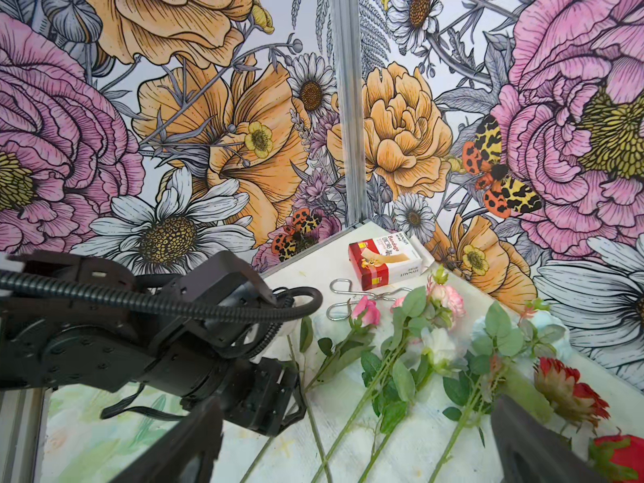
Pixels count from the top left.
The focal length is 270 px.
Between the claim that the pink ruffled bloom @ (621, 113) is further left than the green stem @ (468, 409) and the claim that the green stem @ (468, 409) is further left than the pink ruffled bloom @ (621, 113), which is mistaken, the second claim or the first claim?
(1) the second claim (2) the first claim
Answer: 2
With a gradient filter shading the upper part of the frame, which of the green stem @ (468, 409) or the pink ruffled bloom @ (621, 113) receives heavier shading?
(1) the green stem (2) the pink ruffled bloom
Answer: 2
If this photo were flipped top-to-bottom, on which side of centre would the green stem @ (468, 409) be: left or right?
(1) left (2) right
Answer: 2
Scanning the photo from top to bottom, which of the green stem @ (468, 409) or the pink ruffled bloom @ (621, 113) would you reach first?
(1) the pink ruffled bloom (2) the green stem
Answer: 1
